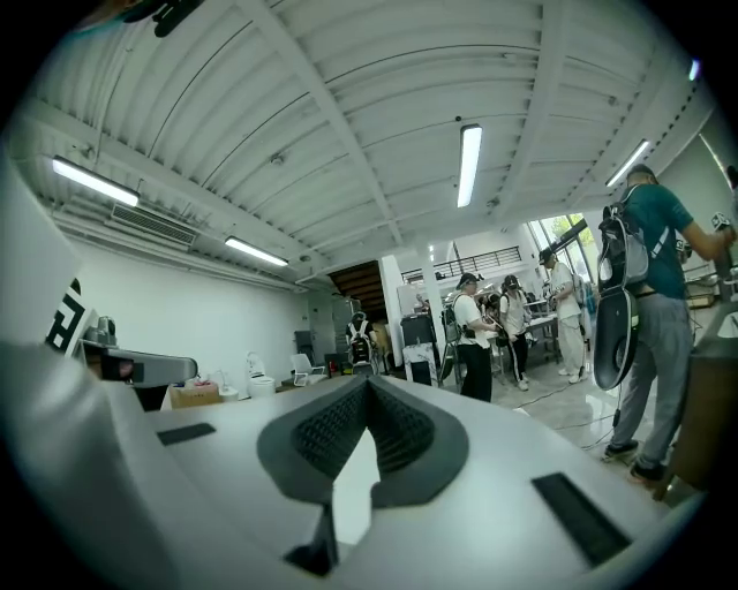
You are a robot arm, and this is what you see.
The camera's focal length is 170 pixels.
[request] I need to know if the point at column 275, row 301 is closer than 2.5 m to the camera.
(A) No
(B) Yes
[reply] (A)
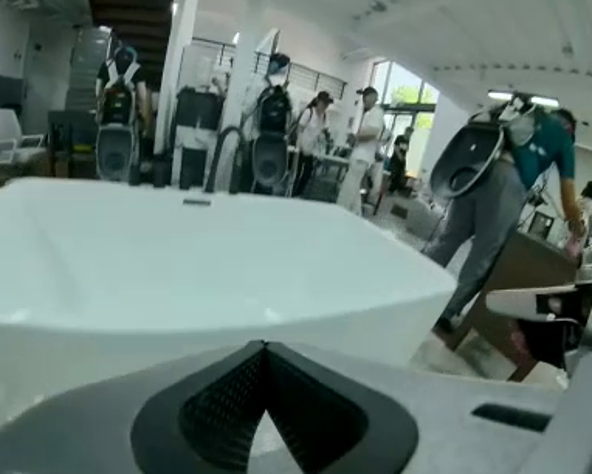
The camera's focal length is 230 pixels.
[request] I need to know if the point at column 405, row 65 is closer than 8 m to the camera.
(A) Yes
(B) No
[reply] (A)
